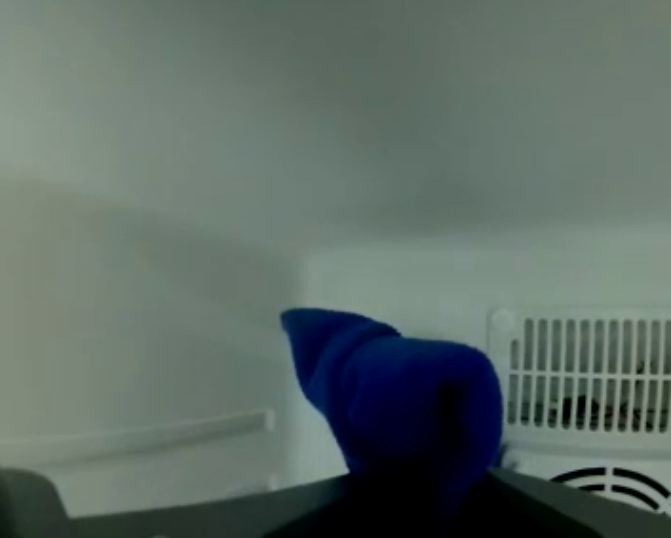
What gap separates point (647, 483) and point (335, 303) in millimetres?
174

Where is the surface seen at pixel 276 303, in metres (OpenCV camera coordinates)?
(-0.035, 0.019, 0.177)

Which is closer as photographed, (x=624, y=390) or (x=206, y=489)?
(x=624, y=390)

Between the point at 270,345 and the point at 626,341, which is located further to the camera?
the point at 270,345

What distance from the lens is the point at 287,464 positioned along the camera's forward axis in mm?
159

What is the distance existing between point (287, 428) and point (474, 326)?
127mm

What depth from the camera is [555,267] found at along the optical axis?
94 mm

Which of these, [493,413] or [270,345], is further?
[270,345]

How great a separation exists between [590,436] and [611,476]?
18 mm

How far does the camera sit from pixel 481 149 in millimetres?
76

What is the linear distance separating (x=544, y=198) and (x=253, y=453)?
7.55 inches

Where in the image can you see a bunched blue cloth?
(400,396)

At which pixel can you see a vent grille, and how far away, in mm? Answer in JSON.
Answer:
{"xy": [599, 375], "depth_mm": 73}

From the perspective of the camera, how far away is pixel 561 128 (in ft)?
0.193

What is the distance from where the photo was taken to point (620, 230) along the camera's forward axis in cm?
7.7

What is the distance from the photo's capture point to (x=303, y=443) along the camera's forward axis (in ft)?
0.523

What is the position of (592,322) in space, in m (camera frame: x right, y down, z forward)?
(0.098, 0.018, 0.080)

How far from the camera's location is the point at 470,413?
7.3 cm

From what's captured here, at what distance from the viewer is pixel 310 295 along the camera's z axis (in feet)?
0.586
